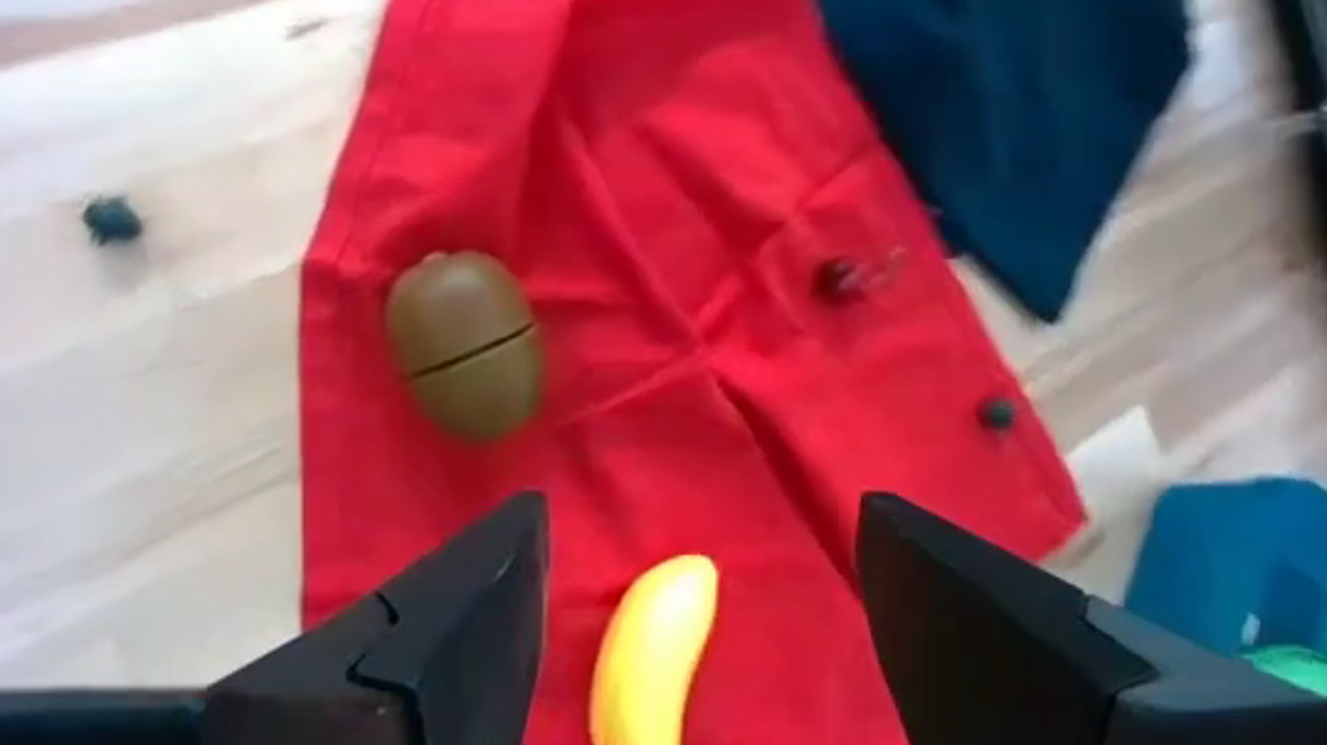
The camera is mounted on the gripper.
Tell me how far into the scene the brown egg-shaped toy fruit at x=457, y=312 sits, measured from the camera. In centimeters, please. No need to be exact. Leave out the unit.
26
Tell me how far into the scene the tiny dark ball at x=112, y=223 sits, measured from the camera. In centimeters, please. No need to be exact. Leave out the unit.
26
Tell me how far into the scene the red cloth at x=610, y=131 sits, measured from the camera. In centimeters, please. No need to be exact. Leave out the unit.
32
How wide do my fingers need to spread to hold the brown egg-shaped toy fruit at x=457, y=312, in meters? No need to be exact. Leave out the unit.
0.05
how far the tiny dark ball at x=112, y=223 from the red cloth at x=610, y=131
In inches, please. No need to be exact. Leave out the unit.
7
